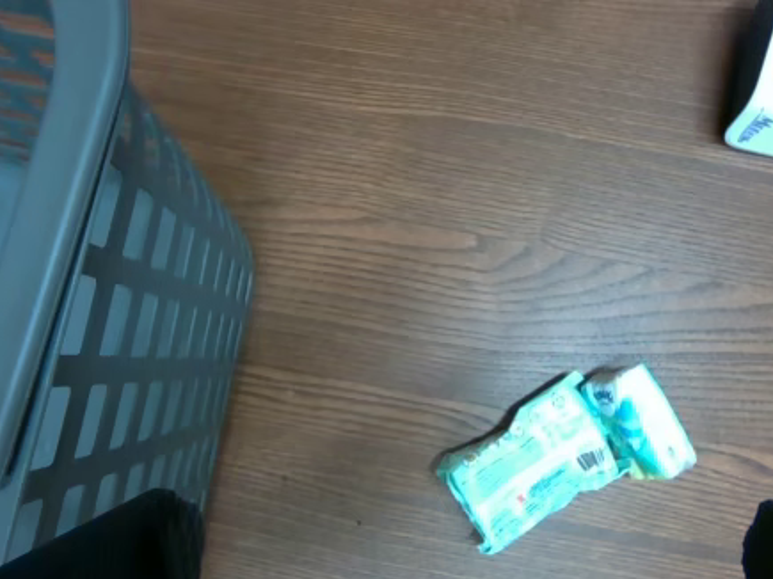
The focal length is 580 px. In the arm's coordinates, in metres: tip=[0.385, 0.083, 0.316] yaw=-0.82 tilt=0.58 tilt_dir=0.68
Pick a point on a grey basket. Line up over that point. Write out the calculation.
Grey basket: at (77, 256)
Going straight down, the gripper lands at: (444, 421)
Offset right in the picture ≈ -0.104 m
Offset up in the picture ≈ 0.057 m
Picture right, in the arm's axes = (cos(yaw), sin(yaw)) = (cos(-0.82), sin(-0.82)) = (0.682, -0.731)
Picture up, in the arm's axes = (-sin(yaw), cos(yaw)) = (0.731, 0.682)
Move = offset right × picture right + offset up × picture up = -0.104 × (0.682, -0.731) + 0.057 × (0.731, 0.682) = (-0.029, 0.115) m
Target = tip + move = (0.385, 0.083) + (-0.029, 0.115) = (0.356, 0.198) m
Distance to move = √((-0.029)² + 0.115²) = 0.119 m
Lined up to begin with (within 0.02 m)? 0.119 ≥ 0.02, so no
